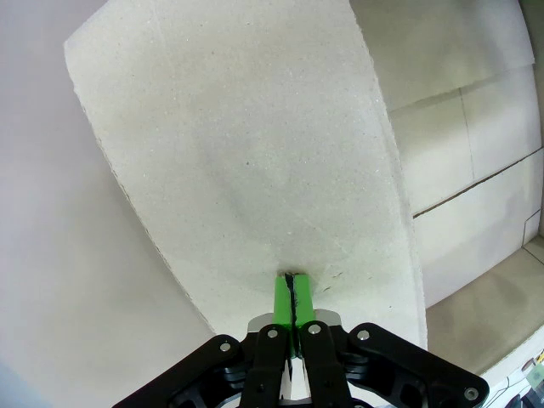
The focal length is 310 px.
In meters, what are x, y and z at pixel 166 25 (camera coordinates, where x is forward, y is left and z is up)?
(0.104, 0.046, 0.079)

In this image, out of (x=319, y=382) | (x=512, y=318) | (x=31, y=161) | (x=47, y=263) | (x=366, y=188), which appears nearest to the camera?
(x=319, y=382)

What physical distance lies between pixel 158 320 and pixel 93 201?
0.398 feet

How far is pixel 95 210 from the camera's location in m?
0.207

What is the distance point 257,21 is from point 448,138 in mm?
197

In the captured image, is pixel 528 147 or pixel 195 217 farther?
pixel 528 147

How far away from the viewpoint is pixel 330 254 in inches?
5.86

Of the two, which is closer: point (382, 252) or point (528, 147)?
point (382, 252)

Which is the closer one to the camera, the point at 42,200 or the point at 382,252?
the point at 382,252

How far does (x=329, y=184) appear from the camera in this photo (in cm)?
13.4

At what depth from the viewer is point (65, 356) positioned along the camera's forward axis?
0.853 feet

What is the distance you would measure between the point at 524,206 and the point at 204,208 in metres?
0.347

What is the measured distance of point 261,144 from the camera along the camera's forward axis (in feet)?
0.415

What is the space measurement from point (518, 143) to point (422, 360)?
28.3 centimetres

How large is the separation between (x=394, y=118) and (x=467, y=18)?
0.122 m

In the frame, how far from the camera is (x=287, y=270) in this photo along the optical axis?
0.500ft

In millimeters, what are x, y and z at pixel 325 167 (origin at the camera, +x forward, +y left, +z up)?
(131, -21, 22)

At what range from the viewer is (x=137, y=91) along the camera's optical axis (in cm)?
11.5

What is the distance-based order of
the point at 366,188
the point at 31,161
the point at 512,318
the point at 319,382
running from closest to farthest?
the point at 319,382 → the point at 366,188 → the point at 31,161 → the point at 512,318

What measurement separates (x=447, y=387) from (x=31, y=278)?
31.7 cm

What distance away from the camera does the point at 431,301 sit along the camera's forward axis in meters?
0.301

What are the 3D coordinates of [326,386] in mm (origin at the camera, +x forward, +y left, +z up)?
(78, -14, -48)

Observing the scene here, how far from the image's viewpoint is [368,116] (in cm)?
12.1
